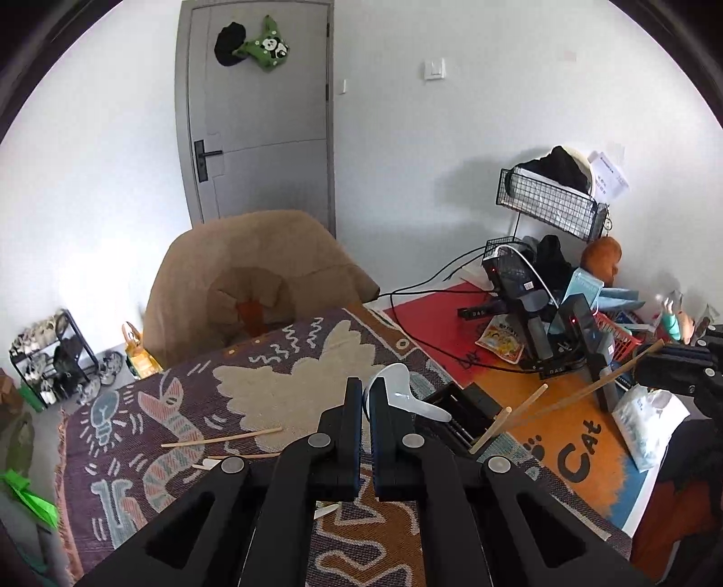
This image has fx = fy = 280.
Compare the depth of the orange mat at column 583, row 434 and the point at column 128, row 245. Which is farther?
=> The point at column 128, row 245
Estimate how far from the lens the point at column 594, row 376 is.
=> 33.8 centimeters
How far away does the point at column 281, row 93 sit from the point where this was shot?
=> 109.6 centimeters
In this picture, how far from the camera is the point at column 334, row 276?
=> 58.7 centimeters
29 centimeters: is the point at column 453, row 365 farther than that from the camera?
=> Yes
